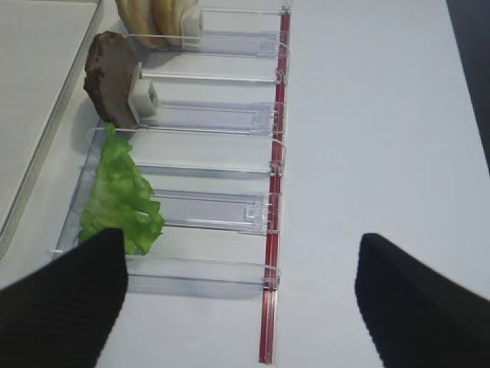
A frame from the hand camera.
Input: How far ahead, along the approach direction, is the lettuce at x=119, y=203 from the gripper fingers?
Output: about 0.146 meters
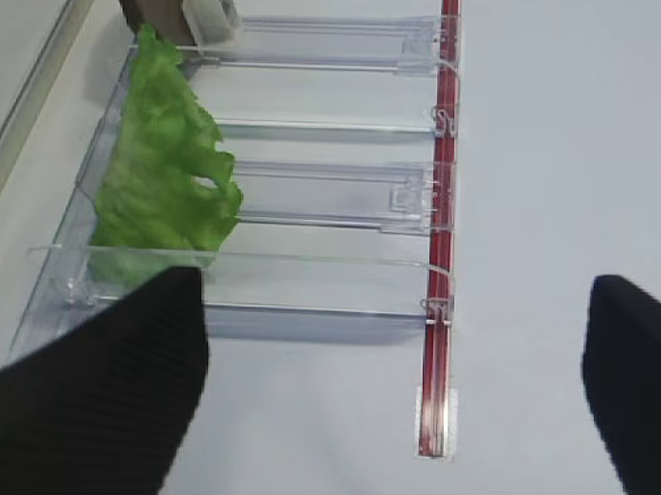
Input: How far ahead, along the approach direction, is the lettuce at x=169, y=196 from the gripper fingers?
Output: about 0.145 meters
